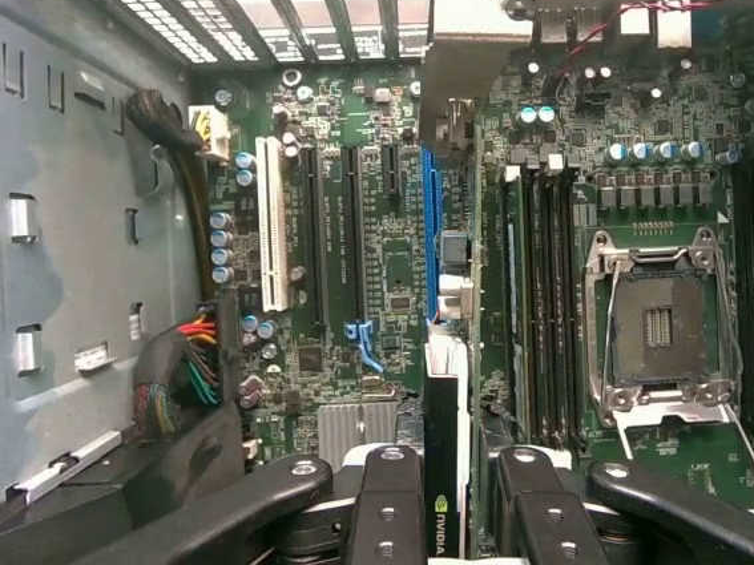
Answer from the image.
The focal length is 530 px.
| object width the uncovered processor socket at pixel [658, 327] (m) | 0.076 |
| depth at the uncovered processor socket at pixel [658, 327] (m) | 0.274 |
